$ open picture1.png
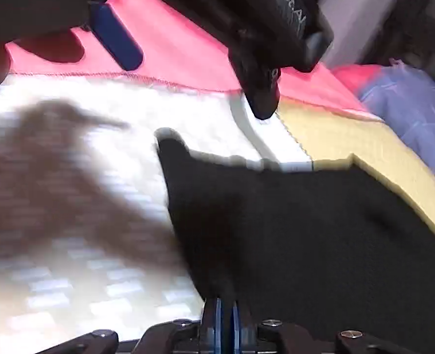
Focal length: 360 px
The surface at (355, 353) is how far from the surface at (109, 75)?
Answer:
That's roughly 11.9 inches.
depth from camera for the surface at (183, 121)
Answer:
Approximately 12.3 inches.
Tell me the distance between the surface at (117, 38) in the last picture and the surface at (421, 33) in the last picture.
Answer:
Around 78.5 inches.
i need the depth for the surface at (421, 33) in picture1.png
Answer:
Around 66.4 inches.
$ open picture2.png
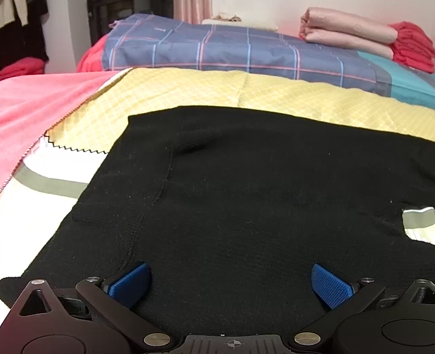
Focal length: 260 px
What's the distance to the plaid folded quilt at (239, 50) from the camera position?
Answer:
31.8 inches.
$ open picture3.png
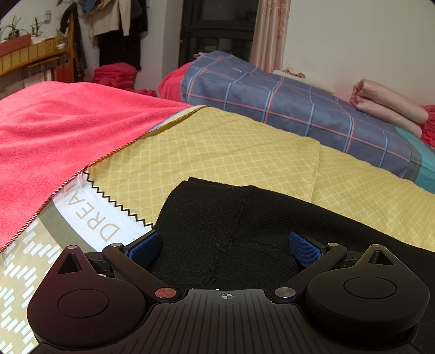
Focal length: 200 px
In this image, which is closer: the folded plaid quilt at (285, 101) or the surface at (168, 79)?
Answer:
The folded plaid quilt at (285, 101).
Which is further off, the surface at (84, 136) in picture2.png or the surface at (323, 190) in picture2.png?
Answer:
My answer is the surface at (84, 136) in picture2.png.
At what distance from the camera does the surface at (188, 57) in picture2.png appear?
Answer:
Approximately 32.0 inches.
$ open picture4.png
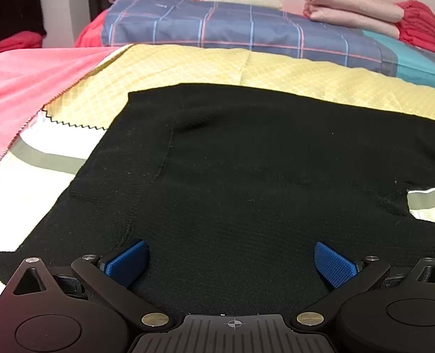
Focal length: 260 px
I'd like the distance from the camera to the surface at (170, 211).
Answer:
Its depth is about 6.6 inches.
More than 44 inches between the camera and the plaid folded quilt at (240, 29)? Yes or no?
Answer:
no
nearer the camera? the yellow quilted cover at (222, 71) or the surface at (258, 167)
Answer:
The nearer one is the surface at (258, 167).
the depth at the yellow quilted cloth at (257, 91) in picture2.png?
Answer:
Its depth is about 14.1 inches.
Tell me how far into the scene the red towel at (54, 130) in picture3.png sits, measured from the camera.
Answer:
I'd say 8.4 inches.
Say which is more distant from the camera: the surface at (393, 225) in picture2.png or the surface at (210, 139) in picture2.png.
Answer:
That's the surface at (210, 139) in picture2.png.
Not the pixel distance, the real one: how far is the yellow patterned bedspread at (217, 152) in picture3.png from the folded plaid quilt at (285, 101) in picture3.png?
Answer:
They're about 22.8 inches apart.
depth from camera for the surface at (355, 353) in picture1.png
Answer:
I'd say 2.9 inches.
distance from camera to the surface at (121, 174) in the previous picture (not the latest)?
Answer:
Its depth is about 8.2 inches.
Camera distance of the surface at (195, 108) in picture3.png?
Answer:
Depth: 13.5 inches.
